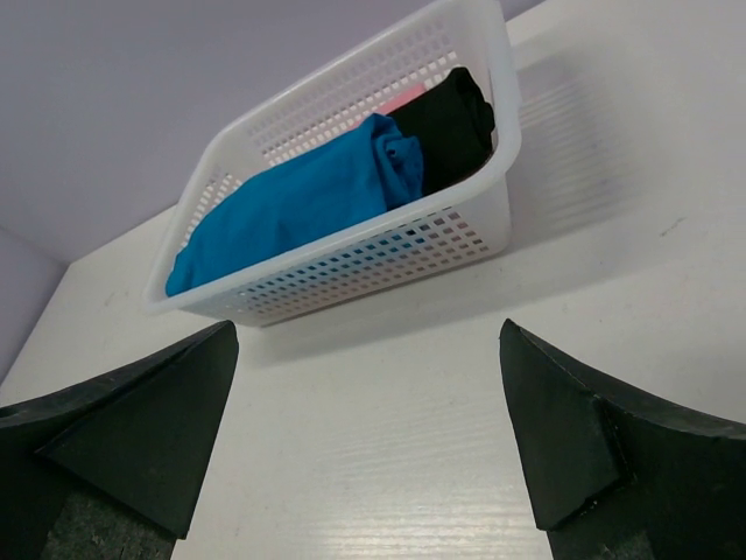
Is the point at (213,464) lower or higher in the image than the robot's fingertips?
Lower.
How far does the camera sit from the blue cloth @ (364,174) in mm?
~314 mm.
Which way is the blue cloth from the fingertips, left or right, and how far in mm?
9 mm to the left.
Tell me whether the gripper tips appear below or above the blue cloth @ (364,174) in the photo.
Below.
